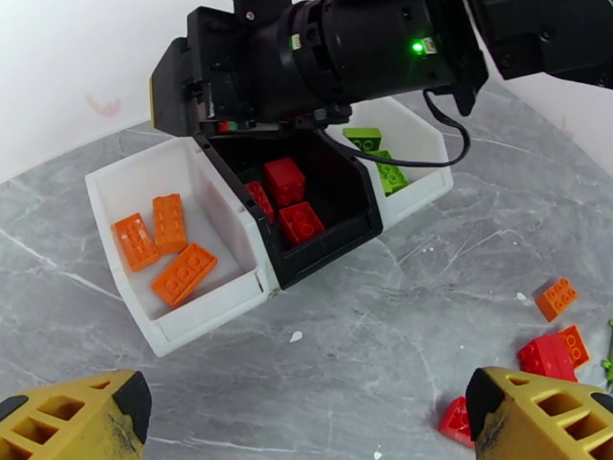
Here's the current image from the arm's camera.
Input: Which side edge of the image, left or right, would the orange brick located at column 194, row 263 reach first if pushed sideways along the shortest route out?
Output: left
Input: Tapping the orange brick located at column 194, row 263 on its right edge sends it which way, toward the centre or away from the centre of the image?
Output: away from the centre
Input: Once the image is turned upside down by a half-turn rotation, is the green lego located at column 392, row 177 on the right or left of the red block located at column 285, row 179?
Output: left
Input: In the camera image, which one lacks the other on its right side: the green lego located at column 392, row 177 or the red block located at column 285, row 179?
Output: the green lego
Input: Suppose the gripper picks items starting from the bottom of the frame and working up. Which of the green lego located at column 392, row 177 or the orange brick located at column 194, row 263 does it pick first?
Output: the orange brick
